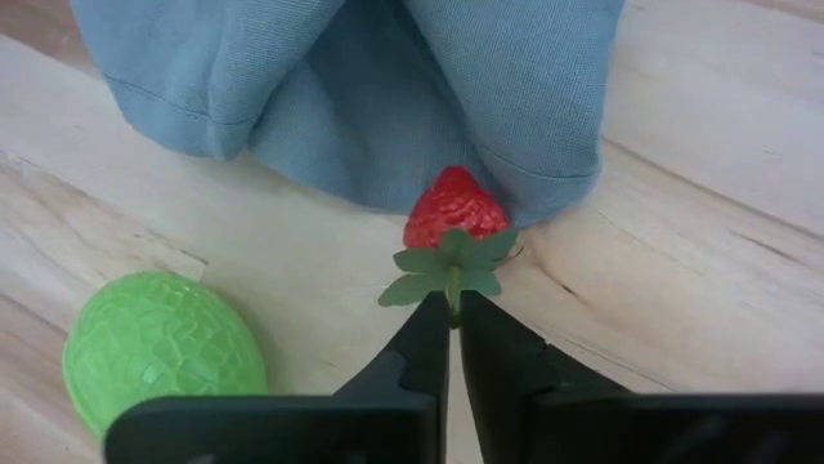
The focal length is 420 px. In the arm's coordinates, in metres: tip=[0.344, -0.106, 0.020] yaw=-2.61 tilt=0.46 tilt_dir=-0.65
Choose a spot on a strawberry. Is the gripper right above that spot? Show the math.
Strawberry: at (449, 212)
Going straight down, the gripper lands at: (463, 296)
Offset right in the picture ≈ -0.001 m
Offset up in the picture ≈ 0.026 m
Picture right, in the arm's axes = (cos(yaw), sin(yaw)) = (cos(-2.61), sin(-2.61)) = (-0.862, -0.507)
Picture up, in the arm's axes = (-sin(yaw), cos(yaw)) = (0.507, -0.862)
Move = offset right × picture right + offset up × picture up = -0.001 × (-0.862, -0.507) + 0.026 × (0.507, -0.862) = (0.014, -0.022) m
Target = tip + move = (0.344, -0.106) + (0.014, -0.022) = (0.358, -0.128) m
Distance to move = √(0.014² + (-0.022)²) = 0.026 m
Lined up (within 0.02 m)? 0.026 ≥ 0.02, so no
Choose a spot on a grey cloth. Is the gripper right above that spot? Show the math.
Grey cloth: at (385, 89)
Going straight down, the gripper lands at: (463, 296)
Offset right in the picture ≈ -0.025 m
Offset up in the picture ≈ 0.072 m
Picture right, in the arm's axes = (cos(yaw), sin(yaw)) = (cos(-2.61), sin(-2.61)) = (-0.862, -0.507)
Picture up, in the arm's axes = (-sin(yaw), cos(yaw)) = (0.507, -0.862)
Move = offset right × picture right + offset up × picture up = -0.025 × (-0.862, -0.507) + 0.072 × (0.507, -0.862) = (0.058, -0.049) m
Target = tip + move = (0.344, -0.106) + (0.058, -0.049) = (0.402, -0.155) m
Distance to move = √(0.058² + (-0.049)²) = 0.076 m
Lined up (within 0.02 m)? 0.076 ≥ 0.02, so no
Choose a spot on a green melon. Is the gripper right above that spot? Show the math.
Green melon: at (162, 348)
Going straight down, the gripper lands at: (463, 296)
Offset right in the picture ≈ -0.079 m
Offset up in the picture ≈ -0.012 m
Picture right, in the arm's axes = (cos(yaw), sin(yaw)) = (cos(-2.61), sin(-2.61)) = (-0.862, -0.507)
Picture up, in the arm's axes = (-sin(yaw), cos(yaw)) = (0.507, -0.862)
Move = offset right × picture right + offset up × picture up = -0.079 × (-0.862, -0.507) + (-0.012) × (0.507, -0.862) = (0.062, 0.050) m
Target = tip + move = (0.344, -0.106) + (0.062, 0.050) = (0.406, -0.056) m
Distance to move = √(0.062² + 0.050²) = 0.080 m
Lined up (within 0.02 m)? 0.080 ≥ 0.02, so no
